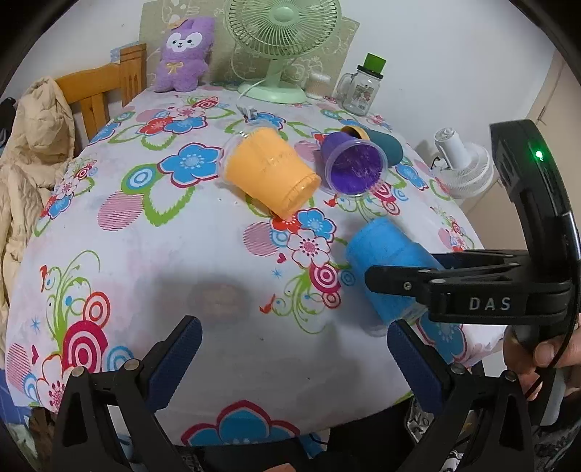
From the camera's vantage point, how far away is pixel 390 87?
54.2cm

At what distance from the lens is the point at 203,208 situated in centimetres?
20.3

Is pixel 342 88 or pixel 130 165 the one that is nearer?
pixel 130 165

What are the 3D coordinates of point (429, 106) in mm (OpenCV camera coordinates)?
(526, -567, 598)

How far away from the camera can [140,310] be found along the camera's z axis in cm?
13.5

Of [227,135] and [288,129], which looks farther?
[288,129]

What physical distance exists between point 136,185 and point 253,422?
25.6 centimetres

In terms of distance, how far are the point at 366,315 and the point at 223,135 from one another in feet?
0.990

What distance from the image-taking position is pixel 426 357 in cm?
7.1

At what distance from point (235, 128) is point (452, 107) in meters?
0.899

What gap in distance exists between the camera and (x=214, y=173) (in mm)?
235

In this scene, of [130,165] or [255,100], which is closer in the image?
[130,165]

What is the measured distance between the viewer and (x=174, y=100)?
13.62 inches

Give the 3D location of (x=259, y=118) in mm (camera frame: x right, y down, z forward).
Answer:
(-60, -241, 344)

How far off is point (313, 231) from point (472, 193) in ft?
2.513

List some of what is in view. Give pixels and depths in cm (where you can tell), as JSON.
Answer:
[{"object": "white fan", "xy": [463, 163], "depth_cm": 60.0}, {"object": "green fan", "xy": [280, 47]}, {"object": "wooden chair", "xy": [102, 91]}, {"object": "glass jar", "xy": [361, 91]}, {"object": "flowered cloth", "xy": [182, 254], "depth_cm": 17.1}, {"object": "blue cup", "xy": [385, 254], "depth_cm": 15.5}]

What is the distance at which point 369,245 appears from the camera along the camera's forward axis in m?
0.164

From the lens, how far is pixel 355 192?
26.8cm
